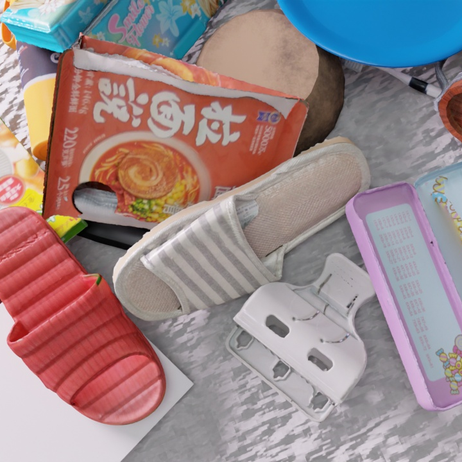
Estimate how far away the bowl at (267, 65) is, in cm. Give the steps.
Edges: (221, 25), (333, 128)
Physical size ≈ 15.6 cm
Apparent size = √((333 - 221)² + (128 - 25)²) = 152 px
Focal length ≈ 590 px
Distance = focal length · physical size / apparent size = 590 · 15.6 / 152 = 60.6 cm
